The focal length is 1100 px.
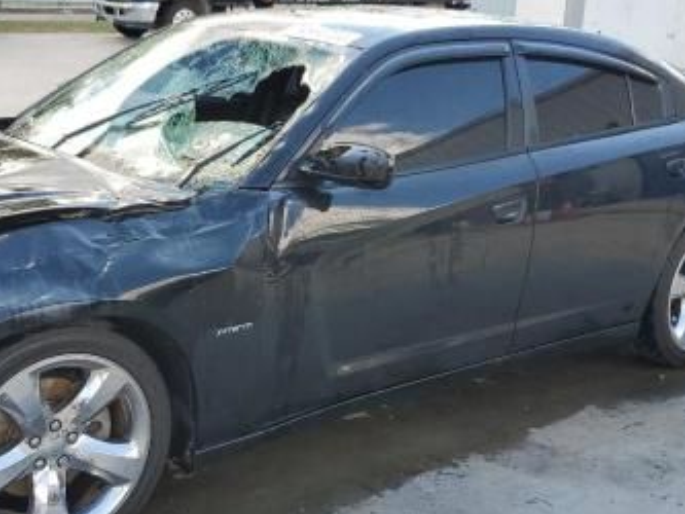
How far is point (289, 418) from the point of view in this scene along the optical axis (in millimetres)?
3674

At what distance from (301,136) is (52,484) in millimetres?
1372

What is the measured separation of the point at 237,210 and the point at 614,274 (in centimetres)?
193

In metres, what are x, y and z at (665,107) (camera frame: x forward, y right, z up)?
(4.97, 1.38, 0.64)

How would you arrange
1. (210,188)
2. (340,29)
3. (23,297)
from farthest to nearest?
(340,29) > (210,188) > (23,297)

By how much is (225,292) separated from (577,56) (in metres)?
2.03

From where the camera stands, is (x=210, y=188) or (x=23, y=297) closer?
(x=23, y=297)

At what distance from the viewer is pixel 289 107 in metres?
3.80

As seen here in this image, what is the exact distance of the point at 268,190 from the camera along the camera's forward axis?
3521 millimetres

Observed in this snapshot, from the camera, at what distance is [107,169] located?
3717mm

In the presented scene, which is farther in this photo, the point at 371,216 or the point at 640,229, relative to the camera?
the point at 640,229

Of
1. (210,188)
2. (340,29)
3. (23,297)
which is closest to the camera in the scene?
(23,297)

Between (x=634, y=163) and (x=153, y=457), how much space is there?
2.43 metres

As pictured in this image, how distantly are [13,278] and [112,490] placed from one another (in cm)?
78

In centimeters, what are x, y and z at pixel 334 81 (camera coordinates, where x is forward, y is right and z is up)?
(380, -3, 60)

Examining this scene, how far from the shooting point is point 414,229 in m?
3.86

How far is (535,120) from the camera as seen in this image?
438 centimetres

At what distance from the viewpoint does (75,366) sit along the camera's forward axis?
3110 mm

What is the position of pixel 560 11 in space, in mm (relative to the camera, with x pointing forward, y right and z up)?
(11728, 2218, 2521)

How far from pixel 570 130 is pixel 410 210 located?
1008mm

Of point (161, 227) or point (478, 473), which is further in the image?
point (478, 473)

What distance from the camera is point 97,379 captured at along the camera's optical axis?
10.4 feet

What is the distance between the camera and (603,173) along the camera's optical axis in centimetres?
454
